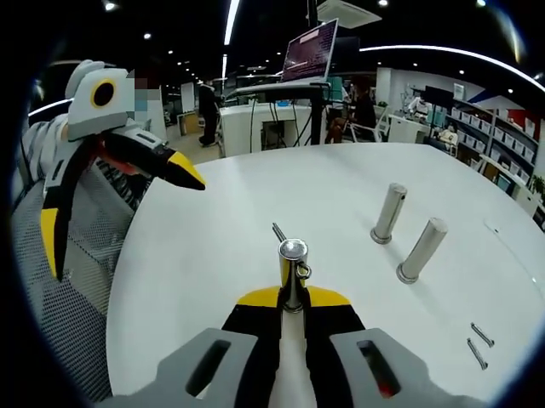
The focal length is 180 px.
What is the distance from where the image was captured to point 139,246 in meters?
0.169

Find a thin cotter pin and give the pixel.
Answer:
(279, 231)

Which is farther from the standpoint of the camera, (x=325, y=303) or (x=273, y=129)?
(x=273, y=129)

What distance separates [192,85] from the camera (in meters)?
3.888

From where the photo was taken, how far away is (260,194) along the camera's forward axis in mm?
261

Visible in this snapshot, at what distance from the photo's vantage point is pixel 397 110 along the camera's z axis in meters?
4.119

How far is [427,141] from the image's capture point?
96.08 inches

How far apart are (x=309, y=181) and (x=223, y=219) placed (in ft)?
0.500

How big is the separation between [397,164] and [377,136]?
1.789m

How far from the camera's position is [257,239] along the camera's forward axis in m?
0.186

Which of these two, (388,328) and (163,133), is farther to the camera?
(163,133)

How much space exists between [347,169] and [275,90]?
267mm

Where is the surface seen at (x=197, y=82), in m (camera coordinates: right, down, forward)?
(-2.503, -3.663, 3.893)

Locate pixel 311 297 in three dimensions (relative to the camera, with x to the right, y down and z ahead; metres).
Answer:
(0.016, 0.051, 0.093)

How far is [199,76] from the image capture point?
12.473ft

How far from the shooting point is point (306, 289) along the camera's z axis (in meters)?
0.105

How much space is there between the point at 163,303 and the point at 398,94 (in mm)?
6315

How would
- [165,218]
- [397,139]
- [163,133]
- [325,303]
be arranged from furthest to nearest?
[163,133] → [397,139] → [165,218] → [325,303]
